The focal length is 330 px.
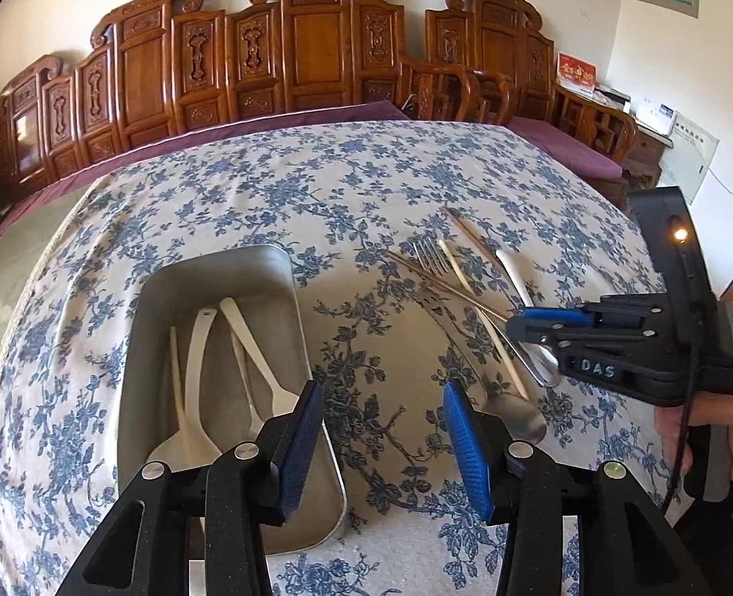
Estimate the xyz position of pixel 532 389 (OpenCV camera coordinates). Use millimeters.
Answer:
(125, 69, 218)

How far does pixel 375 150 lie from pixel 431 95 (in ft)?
1.935

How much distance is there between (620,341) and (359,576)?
0.197m

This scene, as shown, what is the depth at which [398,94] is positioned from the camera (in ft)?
3.718

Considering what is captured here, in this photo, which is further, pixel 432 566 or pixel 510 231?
pixel 510 231

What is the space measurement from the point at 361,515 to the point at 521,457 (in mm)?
132

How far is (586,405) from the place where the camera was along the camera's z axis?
20.6cm

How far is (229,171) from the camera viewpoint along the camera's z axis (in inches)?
18.00

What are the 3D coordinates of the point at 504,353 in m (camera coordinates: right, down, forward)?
(0.107, 0.043, 0.237)

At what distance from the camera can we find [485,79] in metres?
0.766

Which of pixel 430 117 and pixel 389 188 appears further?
pixel 430 117

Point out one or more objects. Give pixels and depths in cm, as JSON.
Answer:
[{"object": "metal tray", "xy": [215, 284], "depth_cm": 25.2}]

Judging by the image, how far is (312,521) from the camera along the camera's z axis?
0.158 metres

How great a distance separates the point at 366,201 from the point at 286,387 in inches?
9.95

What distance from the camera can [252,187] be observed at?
0.418m

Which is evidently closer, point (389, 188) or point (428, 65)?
point (389, 188)

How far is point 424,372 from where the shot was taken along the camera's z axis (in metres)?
0.230

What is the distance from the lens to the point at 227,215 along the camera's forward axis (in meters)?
0.360
